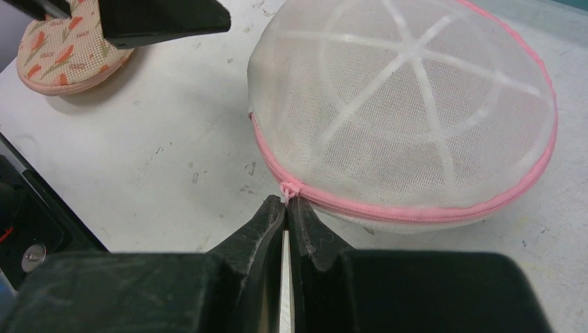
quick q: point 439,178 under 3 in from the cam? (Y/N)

N

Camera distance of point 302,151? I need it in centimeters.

Seen from the camera, point 302,151 lies at a depth of 14.3 cm.

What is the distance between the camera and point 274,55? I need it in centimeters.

The distance between the lens and point 274,55 is 16.3 cm.

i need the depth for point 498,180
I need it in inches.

The estimated depth of point 498,180 from the camera is 5.2 in.

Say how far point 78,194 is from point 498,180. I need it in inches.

A string stretched from point 78,194 to point 498,180 would measure 15.3 in.

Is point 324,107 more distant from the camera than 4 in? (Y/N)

Y

